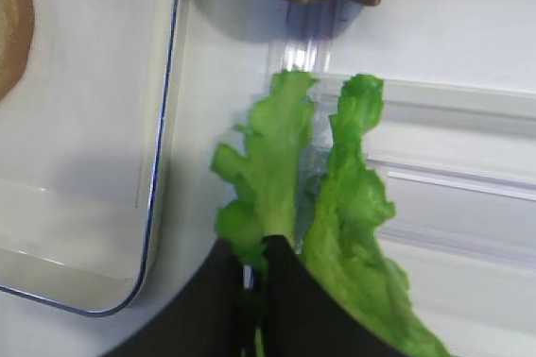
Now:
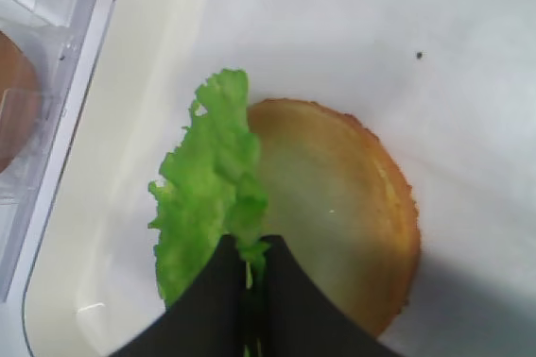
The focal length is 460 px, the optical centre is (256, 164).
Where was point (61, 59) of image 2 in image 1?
out of view
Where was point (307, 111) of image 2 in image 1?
out of view
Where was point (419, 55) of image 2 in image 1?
out of view
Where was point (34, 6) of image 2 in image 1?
out of view
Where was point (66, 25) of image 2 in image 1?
out of view
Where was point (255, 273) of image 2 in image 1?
on the gripper
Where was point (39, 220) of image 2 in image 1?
out of view
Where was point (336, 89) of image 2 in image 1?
out of view
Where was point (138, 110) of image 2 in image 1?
out of view
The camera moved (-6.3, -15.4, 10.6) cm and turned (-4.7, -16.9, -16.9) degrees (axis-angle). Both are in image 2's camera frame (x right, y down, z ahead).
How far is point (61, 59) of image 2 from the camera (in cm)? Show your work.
In image 1: out of view, so can't triangulate
Depth by eye: about 26.1 cm
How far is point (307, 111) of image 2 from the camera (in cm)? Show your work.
In image 1: out of view, so can't triangulate
Depth by eye: about 15.5 cm
